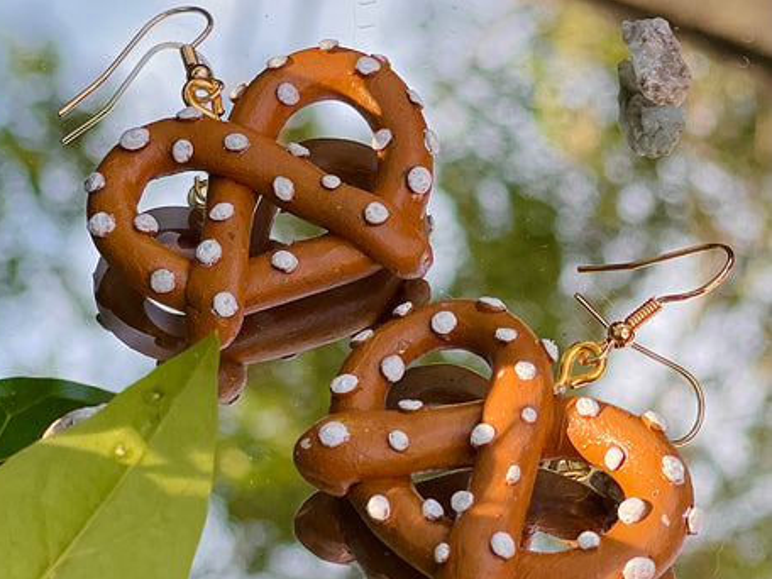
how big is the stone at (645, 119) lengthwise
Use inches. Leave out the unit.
0.4
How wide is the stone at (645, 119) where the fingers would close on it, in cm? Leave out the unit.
0.6
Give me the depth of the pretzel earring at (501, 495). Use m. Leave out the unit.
0.150
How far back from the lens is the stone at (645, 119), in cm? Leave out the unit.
18.9
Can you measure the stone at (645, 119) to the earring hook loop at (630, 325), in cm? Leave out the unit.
2.8
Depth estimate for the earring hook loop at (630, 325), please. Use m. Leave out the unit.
0.172
